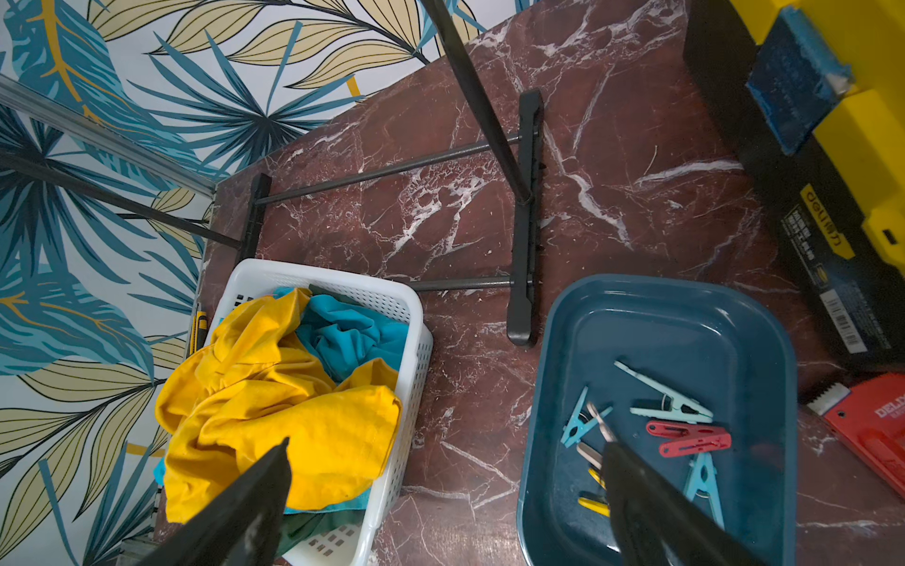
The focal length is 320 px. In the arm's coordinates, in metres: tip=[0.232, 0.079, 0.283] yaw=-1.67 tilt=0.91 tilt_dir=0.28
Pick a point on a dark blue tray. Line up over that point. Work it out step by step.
Dark blue tray: pixel (554, 391)
Where the gripper would land: (562, 424)
Offset right in the picture ~ -0.003 m
Offset up in the picture ~ 0.029 m
Picture right, in the arm's axes = (cos(yaw), sin(yaw)) = (cos(-1.67), sin(-1.67)) = (-0.099, -0.995)
Picture up, in the arm's axes = (-sin(yaw), cos(yaw)) = (0.995, -0.099)
Move = offset right * picture right + offset up * picture up = -0.003 * (-0.099, -0.995) + 0.029 * (0.995, -0.099) = (0.029, 0.000) m
Goal = tip + move = (0.232, 0.079) + (0.029, 0.000) = (0.261, 0.079) m
Length of the move = sqrt(0.029**2 + 0.000**2) = 0.029 m
Lined up already (within 0.02 m)? 0.029 >= 0.02, so no
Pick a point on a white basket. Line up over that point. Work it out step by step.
White basket: pixel (416, 343)
Where the gripper would land: (562, 424)
Offset right in the picture ~ -0.114 m
Offset up in the picture ~ 0.068 m
Picture right, in the arm's axes = (cos(yaw), sin(yaw)) = (cos(-1.67), sin(-1.67)) = (-0.099, -0.995)
Picture up, in the arm's axes = (-sin(yaw), cos(yaw)) = (0.995, -0.099)
Move = offset right * picture right + offset up * picture up = -0.114 * (-0.099, -0.995) + 0.068 * (0.995, -0.099) = (0.079, 0.107) m
Goal = tip + move = (0.232, 0.079) + (0.079, 0.107) = (0.311, 0.186) m
Length of the move = sqrt(0.079**2 + 0.107**2) = 0.133 m
Lined up already (within 0.02 m)? 0.133 >= 0.02, so no
